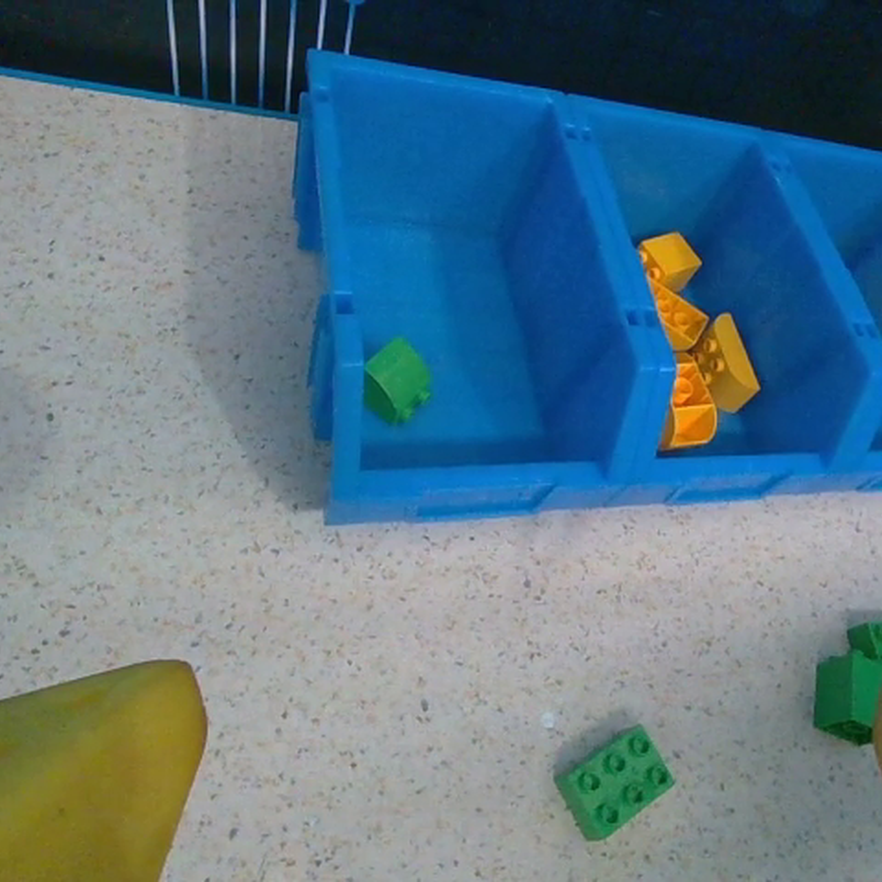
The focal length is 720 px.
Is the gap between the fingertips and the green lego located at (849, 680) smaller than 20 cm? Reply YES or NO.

NO

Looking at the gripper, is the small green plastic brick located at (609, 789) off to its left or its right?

right

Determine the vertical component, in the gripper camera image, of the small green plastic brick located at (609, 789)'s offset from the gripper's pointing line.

down: 22.7 cm

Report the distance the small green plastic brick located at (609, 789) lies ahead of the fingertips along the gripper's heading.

approx. 15.8 cm

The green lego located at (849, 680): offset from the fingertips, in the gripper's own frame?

right: 17.6 cm, then down: 22.7 cm, then forward: 22.8 cm

